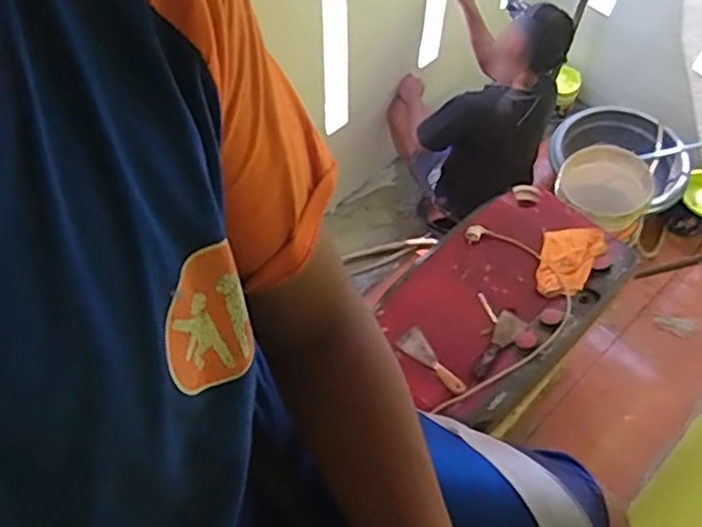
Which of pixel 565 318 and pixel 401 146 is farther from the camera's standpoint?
pixel 401 146

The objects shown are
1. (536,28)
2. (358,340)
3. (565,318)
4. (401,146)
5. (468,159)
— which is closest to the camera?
(358,340)

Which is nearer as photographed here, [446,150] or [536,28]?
[536,28]

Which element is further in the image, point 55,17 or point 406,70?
point 406,70

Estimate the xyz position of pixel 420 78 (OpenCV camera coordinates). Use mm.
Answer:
(261, -693, 2499)

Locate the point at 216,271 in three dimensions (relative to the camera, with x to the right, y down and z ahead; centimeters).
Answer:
(-6.0, 0.4, 29.6)

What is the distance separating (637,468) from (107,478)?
254.8 centimetres

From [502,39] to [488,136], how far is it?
0.306 m

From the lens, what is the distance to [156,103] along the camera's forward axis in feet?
0.809

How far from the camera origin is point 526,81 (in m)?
2.117

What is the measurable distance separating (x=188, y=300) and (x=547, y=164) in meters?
2.698

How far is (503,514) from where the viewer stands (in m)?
0.613

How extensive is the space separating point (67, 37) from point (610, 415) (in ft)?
8.643

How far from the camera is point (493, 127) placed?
7.055 feet

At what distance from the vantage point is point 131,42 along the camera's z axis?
9.18 inches

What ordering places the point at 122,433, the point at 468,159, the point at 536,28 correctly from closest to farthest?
the point at 122,433 < the point at 536,28 < the point at 468,159

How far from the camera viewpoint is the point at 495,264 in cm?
173.6

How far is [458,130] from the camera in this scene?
2.230m

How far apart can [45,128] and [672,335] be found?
2.765 m

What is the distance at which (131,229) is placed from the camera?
0.247 metres

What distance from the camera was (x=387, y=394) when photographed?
44.7 centimetres

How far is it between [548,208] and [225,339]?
1.652m

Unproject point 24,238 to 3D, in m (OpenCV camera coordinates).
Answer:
(-0.104, -0.008, 0.212)
